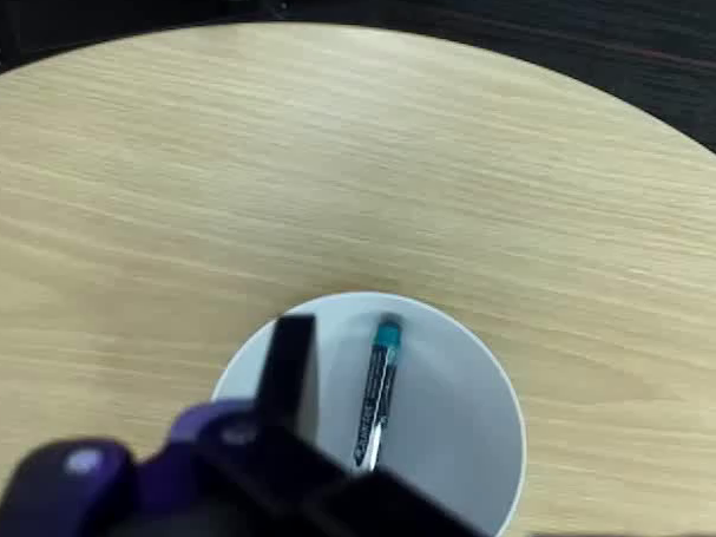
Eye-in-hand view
Question: In this picture, how far from the camera is the spot at x=347, y=476? In millimetres, please. Use a full sentence.
Answer: The camera's distance to the spot at x=347, y=476 comes out to 100 mm.

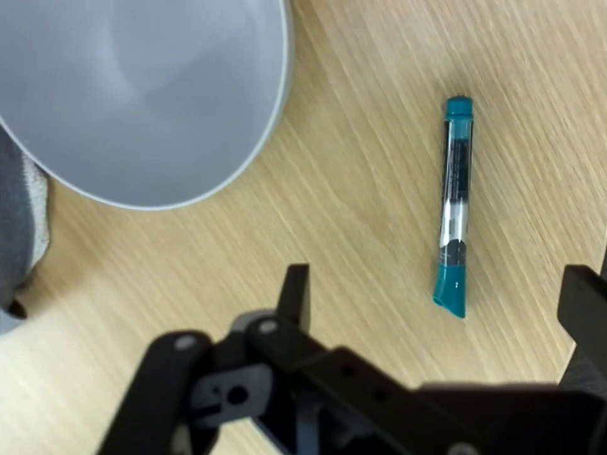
Question: In this picture, how far from the camera is the spot at x=286, y=49? In millimetres, please. Use a full sentence.
Answer: The camera's distance to the spot at x=286, y=49 comes out to 208 mm.

